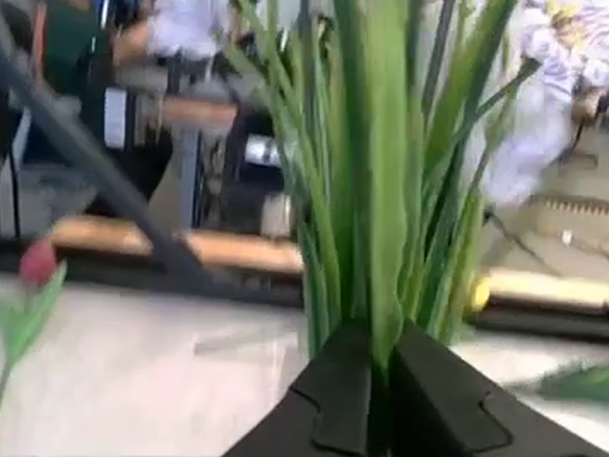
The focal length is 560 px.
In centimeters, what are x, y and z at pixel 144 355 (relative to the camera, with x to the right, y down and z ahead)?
(-13.0, 10.3, 44.6)

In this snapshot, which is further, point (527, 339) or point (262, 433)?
point (527, 339)

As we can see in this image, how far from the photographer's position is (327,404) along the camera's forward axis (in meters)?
0.068

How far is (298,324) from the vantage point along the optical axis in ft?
1.722

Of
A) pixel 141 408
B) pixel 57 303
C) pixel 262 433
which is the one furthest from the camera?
pixel 57 303

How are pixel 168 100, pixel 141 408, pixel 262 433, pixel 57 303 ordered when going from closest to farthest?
1. pixel 262 433
2. pixel 141 408
3. pixel 57 303
4. pixel 168 100

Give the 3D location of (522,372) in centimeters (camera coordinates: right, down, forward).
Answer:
(19.9, 13.1, 49.6)

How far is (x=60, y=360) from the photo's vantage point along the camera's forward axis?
42.7 cm

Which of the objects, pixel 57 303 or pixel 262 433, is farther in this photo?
pixel 57 303

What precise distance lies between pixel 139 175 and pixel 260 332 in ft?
5.214

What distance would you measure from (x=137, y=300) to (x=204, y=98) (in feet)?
4.951

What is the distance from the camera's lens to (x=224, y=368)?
0.445 m

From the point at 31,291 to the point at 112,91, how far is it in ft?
4.940

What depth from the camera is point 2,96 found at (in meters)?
0.514

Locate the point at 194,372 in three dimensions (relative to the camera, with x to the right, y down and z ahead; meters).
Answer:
(-0.087, 0.114, 0.435)

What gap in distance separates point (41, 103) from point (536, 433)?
21.25 inches

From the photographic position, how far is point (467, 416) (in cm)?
6.6

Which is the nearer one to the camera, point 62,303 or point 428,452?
point 428,452

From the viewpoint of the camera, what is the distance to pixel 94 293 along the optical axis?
530 mm

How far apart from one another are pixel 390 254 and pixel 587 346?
21.42 inches

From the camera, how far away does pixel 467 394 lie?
0.071 metres

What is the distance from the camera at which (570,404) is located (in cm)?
45.8

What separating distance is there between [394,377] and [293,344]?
1.354ft
